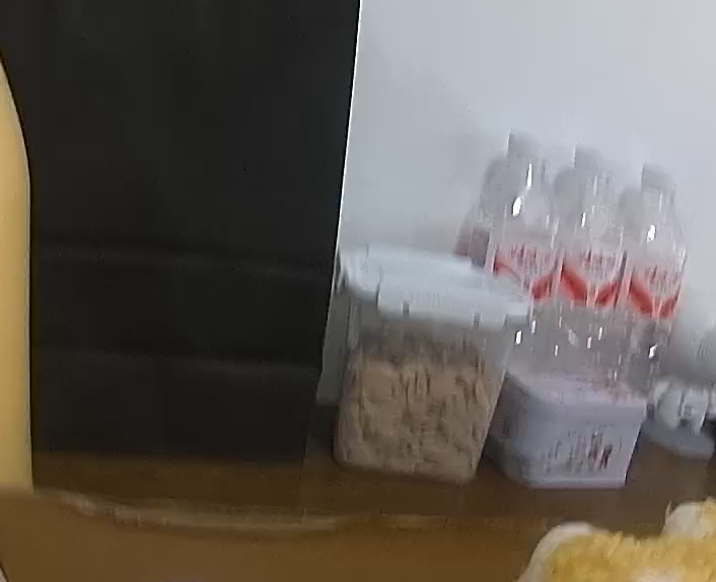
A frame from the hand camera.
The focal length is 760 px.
**How far does the small lilac tin at column 573, row 434 lie from the point of view of this shot? [inches] Answer in JSON.**
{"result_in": 19.7}

**Tell me how far into the scene the black paper bag at column 187, row 190 sits, measured from the camera. [inches] Answer in JSON.**
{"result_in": 16.7}

**Can you see whether the point at column 674, row 439 or the point at column 44, row 432 is farther from the camera? Answer in JSON.**
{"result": "point at column 674, row 439"}

